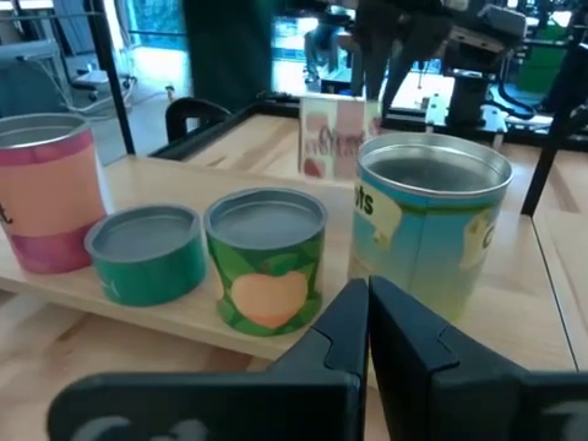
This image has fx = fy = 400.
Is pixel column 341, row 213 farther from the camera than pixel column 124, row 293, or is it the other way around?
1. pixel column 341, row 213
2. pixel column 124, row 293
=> 1
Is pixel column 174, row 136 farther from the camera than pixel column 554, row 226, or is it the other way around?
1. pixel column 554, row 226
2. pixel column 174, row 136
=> 2
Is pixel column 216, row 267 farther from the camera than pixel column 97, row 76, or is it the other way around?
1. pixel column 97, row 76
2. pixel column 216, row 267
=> 1
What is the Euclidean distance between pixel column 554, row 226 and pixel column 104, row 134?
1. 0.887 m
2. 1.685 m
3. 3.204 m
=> 3
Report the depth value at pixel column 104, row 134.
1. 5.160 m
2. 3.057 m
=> 2
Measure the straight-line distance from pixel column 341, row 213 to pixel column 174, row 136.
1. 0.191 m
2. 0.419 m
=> 2
